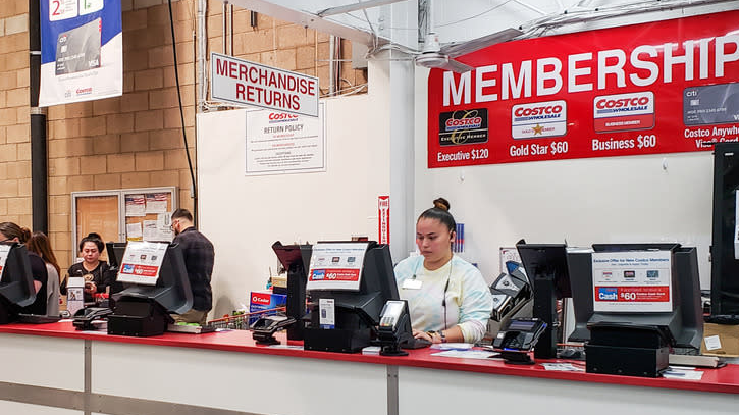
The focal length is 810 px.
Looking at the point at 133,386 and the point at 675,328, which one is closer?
the point at 675,328

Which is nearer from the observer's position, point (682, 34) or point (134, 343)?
point (134, 343)

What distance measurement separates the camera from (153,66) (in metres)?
8.35

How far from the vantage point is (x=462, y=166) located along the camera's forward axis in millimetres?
6198

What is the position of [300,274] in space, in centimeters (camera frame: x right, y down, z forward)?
(-32, 31, 379)

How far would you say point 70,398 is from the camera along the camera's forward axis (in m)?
4.09

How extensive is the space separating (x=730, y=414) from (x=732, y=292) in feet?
8.07

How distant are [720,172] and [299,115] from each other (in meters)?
3.20

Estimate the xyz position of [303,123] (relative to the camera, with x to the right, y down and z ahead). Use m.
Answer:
(-0.57, -0.72, 6.99)

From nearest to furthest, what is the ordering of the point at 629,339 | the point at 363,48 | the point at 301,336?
the point at 629,339
the point at 301,336
the point at 363,48

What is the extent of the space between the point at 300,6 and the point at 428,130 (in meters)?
1.50

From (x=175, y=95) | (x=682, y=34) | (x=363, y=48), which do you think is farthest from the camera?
(x=175, y=95)

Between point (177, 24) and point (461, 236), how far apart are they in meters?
3.88

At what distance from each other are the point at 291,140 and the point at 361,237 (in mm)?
1149

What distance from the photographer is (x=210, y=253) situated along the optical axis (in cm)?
671

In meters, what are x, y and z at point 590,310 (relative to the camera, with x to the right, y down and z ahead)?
(0.84, 0.39, 3.09)

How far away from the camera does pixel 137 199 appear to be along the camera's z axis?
840 cm

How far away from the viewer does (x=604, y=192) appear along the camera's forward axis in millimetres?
5595

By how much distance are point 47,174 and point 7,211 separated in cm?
81

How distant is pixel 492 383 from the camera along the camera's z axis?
2.99 meters

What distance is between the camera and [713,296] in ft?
15.9

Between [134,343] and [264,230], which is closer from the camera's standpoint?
[134,343]

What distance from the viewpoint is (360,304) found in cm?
340
